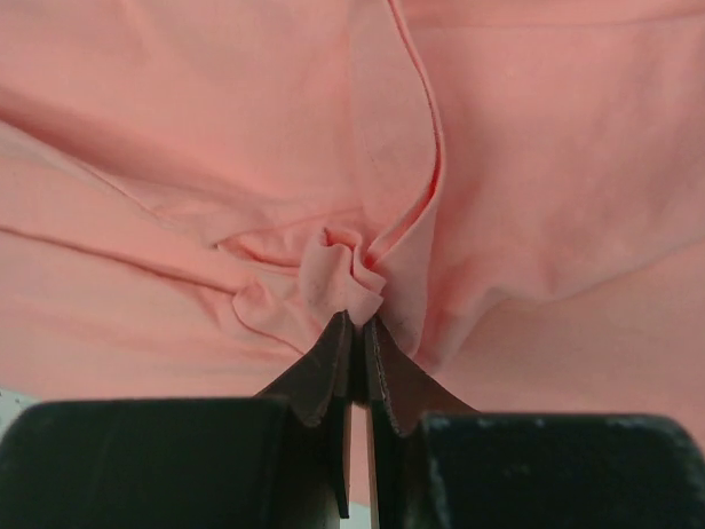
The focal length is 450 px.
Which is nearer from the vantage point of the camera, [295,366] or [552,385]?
[295,366]

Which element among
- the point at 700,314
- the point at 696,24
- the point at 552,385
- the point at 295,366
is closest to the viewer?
the point at 295,366

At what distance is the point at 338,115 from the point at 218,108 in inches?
1.87

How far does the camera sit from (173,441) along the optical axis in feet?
0.10

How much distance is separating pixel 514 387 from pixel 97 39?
21.1 cm

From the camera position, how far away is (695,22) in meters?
0.12

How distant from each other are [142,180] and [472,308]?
141mm

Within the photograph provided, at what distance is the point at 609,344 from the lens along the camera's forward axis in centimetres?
15.8

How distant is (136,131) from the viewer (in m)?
0.18

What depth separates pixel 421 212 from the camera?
0.493ft

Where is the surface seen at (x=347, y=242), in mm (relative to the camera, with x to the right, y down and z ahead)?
(-2, -8, 164)

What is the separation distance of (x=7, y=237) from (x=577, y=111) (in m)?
0.25

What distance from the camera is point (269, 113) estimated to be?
166 mm

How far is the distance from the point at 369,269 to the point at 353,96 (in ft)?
0.19

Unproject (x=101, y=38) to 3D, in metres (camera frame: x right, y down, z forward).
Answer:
(-0.097, -0.088, 0.176)

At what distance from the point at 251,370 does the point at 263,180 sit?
0.08 meters

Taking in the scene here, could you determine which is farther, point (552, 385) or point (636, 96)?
point (552, 385)

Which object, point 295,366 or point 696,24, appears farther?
point 696,24

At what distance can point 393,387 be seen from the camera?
85 mm

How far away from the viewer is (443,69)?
145 millimetres

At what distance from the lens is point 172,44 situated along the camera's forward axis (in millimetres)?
169

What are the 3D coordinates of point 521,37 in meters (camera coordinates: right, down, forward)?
(0.052, -0.070, 0.137)

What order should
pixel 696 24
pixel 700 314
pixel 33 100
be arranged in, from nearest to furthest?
pixel 696 24
pixel 700 314
pixel 33 100
